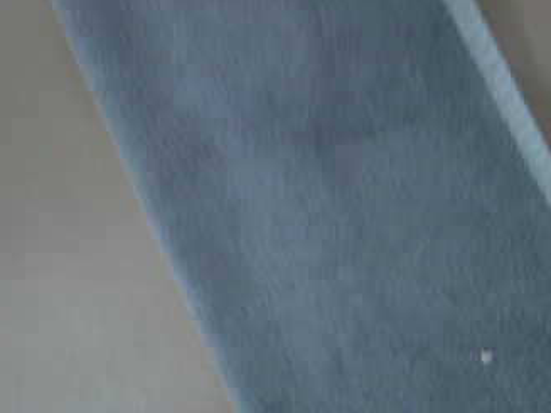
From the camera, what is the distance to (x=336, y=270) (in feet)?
0.787

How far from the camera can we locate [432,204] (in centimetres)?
22.1

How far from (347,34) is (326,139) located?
1.23 inches

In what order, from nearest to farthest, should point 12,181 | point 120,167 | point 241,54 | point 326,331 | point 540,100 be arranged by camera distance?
point 540,100 < point 241,54 < point 326,331 < point 120,167 < point 12,181

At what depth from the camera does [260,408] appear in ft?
0.892

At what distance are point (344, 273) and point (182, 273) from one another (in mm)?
59

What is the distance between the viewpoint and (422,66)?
20.9cm

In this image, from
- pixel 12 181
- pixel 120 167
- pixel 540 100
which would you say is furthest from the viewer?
pixel 12 181

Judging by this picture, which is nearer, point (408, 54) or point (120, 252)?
point (408, 54)

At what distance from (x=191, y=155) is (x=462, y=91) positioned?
8.7 cm

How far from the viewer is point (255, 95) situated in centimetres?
23.1

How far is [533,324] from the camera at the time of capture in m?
0.222

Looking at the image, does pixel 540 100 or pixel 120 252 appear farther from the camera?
pixel 120 252

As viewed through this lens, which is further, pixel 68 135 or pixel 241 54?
pixel 68 135

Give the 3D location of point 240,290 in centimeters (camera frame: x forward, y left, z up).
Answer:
(25.8, 1.2, -2.7)

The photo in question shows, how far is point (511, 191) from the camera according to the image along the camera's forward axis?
21.3 centimetres

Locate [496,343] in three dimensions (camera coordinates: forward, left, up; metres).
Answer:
(0.228, -0.061, -0.037)

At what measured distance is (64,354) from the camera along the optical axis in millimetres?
319

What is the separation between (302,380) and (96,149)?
10.6 cm

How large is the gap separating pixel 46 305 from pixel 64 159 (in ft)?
0.221

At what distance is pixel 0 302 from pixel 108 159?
9.6 centimetres

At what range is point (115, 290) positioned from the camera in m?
0.295

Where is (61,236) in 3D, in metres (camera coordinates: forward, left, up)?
(0.297, 0.083, -0.012)
